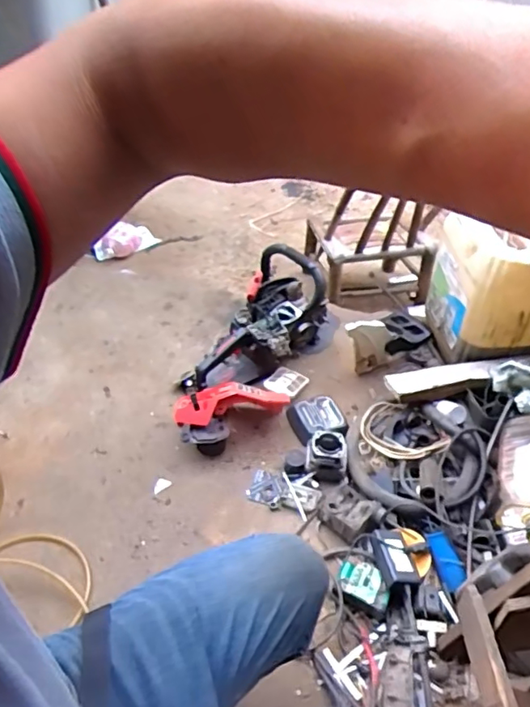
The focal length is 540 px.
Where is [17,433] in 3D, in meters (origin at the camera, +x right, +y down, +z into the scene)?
(-0.562, 0.182, 1.220)

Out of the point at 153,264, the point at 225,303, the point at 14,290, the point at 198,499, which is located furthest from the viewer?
the point at 153,264

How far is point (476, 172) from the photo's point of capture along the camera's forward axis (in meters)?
0.150

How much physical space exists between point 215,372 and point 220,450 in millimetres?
248

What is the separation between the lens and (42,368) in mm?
1379

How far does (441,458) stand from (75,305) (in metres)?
1.060

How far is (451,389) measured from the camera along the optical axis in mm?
1163

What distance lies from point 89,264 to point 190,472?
3.248 ft

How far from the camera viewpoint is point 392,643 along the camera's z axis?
893 millimetres

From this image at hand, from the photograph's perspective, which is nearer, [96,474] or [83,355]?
[96,474]

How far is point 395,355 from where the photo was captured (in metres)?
1.369

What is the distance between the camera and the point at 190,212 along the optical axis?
7.402 feet

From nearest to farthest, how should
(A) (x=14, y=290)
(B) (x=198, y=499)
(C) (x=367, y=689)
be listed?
(A) (x=14, y=290), (C) (x=367, y=689), (B) (x=198, y=499)

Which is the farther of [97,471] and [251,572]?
[97,471]

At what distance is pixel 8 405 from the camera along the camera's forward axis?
128.7 cm

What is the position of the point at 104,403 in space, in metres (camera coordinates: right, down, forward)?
(-0.382, 0.120, 1.285)

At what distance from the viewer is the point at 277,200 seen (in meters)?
2.311

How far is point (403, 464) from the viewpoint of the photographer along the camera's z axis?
111.7 centimetres

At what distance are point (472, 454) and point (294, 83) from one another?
1020mm

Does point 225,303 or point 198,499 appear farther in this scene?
point 225,303

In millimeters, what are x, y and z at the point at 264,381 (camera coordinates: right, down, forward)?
(-2, 66, 1295)

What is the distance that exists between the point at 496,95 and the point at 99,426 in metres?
1.213

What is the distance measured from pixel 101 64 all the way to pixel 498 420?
1.051m
